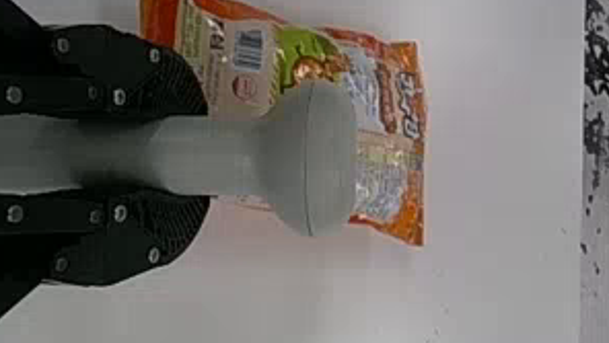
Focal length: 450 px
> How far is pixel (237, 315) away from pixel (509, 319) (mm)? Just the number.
285
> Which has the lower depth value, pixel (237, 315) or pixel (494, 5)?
pixel (237, 315)
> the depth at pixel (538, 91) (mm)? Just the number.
481
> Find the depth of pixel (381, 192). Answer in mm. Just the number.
325
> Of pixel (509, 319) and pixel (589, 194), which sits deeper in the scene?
pixel (589, 194)
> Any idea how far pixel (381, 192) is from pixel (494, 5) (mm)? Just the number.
282
